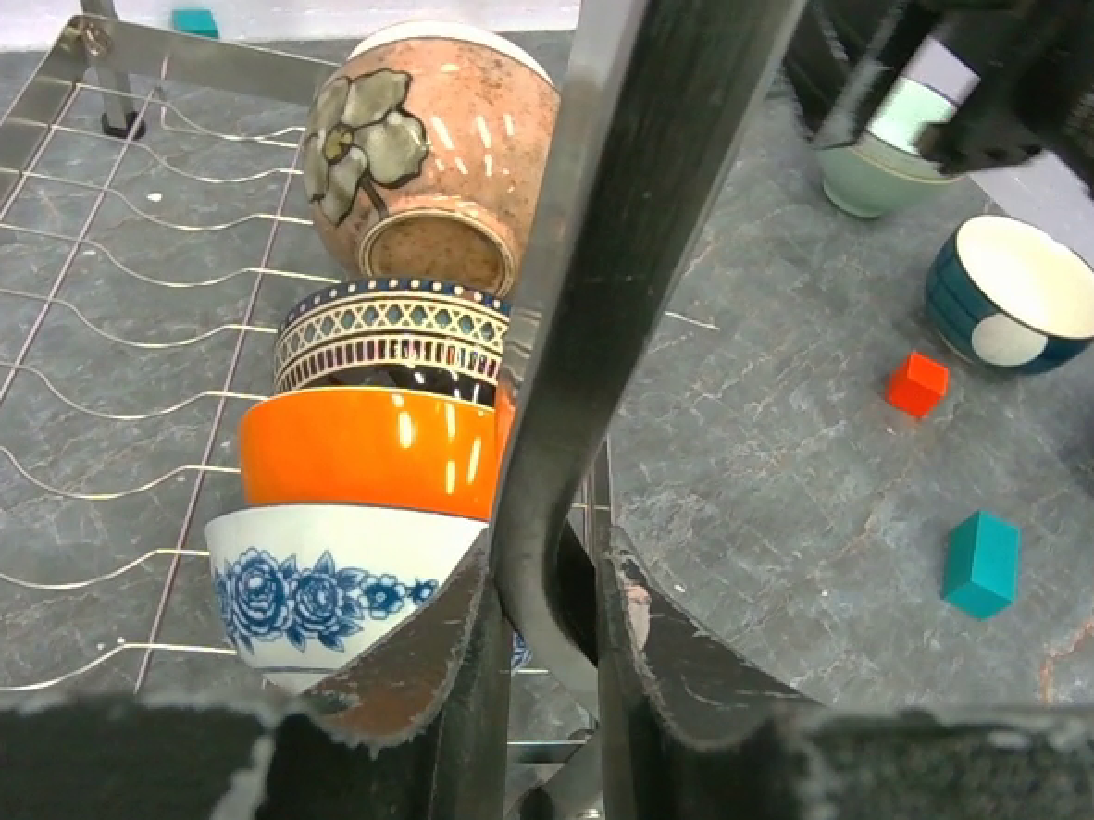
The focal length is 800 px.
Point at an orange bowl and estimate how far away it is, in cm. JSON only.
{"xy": [341, 445], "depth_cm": 23.6}
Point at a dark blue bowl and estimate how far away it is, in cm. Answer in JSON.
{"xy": [1017, 295], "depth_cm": 52.3}
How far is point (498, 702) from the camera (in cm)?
10.6
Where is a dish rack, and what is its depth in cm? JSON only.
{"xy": [4, 472], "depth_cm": 34.6}
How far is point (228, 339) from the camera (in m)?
0.413
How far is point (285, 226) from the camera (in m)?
0.467
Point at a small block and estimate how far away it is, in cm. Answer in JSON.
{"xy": [985, 537], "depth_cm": 42.4}
